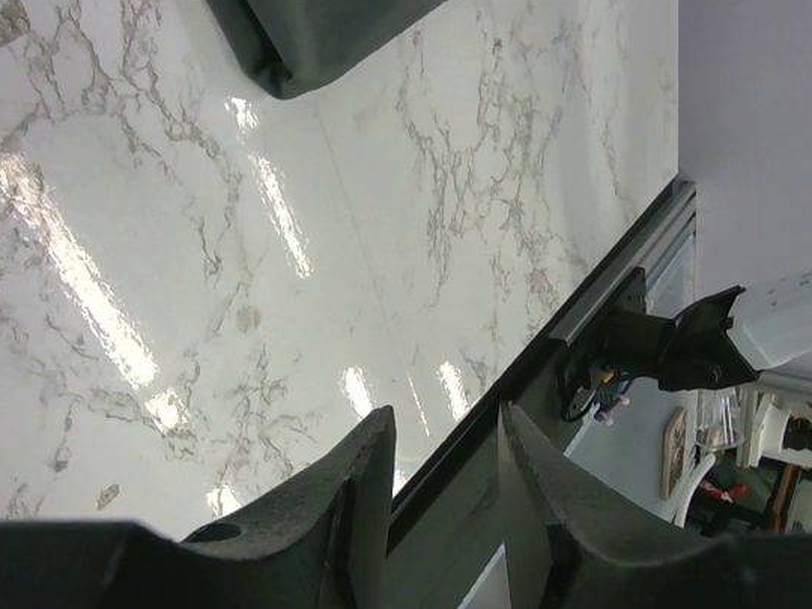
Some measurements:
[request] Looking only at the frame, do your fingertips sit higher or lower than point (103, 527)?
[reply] Higher.
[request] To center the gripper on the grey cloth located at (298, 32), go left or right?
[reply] Left.
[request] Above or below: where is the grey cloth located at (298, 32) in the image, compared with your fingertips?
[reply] Above.
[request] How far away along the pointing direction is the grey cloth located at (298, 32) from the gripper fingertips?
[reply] Around 0.174m.
